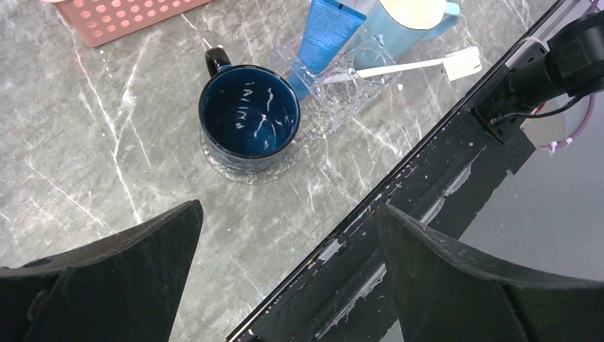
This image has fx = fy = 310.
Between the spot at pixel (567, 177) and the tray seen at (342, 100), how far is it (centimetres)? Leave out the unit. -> 40.3
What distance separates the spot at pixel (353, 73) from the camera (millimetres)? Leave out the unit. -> 317
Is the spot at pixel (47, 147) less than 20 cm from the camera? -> no
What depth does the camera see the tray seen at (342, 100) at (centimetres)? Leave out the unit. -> 31.5
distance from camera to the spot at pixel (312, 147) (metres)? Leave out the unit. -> 0.376
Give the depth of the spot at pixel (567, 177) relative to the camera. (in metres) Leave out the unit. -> 0.465
